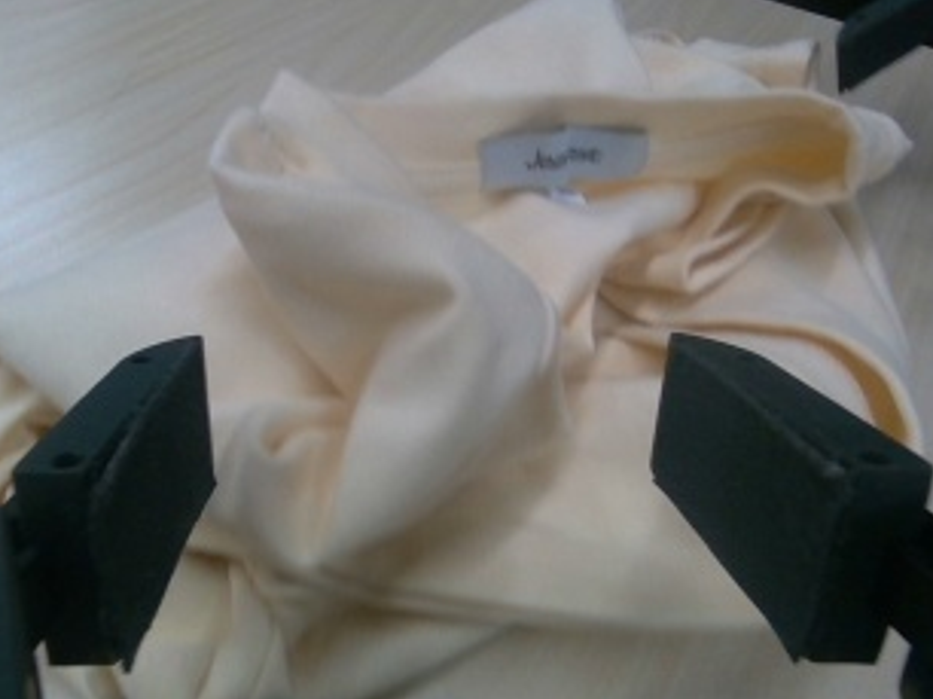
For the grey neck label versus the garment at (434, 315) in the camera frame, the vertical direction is up.
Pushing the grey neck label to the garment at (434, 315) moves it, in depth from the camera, closer
